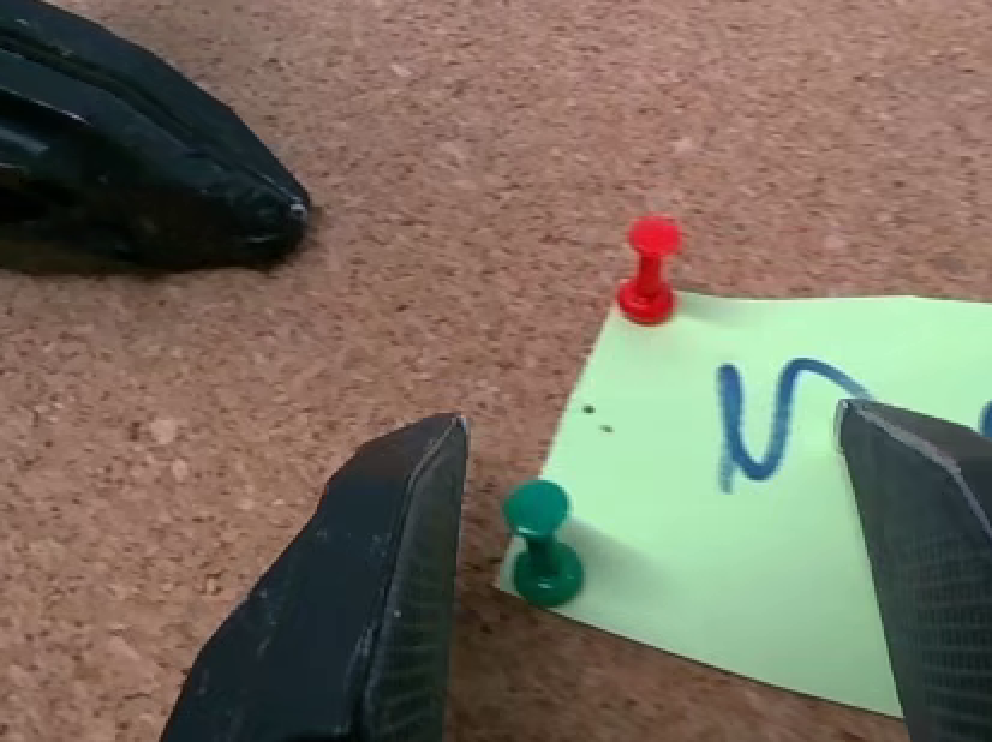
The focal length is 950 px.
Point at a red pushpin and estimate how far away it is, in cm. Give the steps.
Position in the image: (642, 298)
Opposite edges: (643, 323), (655, 216)
Size in the image = sqrt((655 - 643)^2 + (323 - 216)^2) = 108 px
Real size ≈ 1.4 cm
Distance = focal length * real size / size in the image = 950 * 1.4 / 108 = 12.3 cm
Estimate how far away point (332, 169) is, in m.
0.15
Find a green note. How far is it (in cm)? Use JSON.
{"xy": [733, 570], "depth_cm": 10.2}
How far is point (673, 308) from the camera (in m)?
0.12
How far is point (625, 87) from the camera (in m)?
0.16
